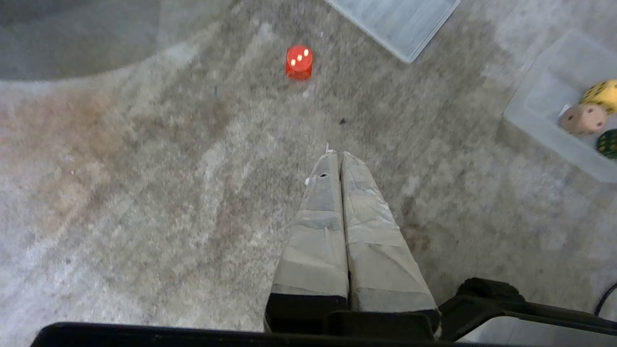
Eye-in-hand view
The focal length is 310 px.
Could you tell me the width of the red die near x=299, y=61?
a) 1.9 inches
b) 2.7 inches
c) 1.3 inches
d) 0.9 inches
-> a)
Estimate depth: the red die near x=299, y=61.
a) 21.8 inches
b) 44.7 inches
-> a)
